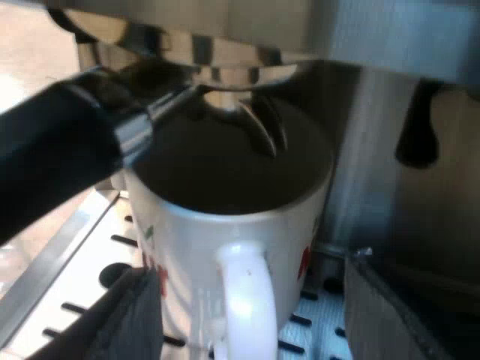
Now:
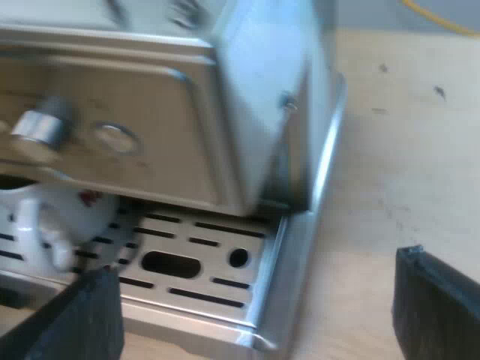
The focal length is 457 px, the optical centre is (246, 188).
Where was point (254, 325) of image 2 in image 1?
out of view
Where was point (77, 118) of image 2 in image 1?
out of view
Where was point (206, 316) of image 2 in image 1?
out of view
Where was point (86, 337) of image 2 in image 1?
on the gripper
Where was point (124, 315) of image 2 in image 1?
out of view
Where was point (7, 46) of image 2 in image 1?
out of view
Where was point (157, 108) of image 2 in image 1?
out of view
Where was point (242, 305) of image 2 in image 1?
out of view
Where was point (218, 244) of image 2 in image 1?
out of view
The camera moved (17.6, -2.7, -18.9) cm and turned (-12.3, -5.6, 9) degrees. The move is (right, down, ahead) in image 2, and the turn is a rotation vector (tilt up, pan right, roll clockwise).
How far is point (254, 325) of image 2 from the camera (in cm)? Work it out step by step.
Match in image 1: out of view, so can't triangulate
Estimated depth ≈ 35.9 cm
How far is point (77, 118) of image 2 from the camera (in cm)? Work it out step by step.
Match in image 1: out of view, so can't triangulate
Estimated depth ≈ 19.1 cm
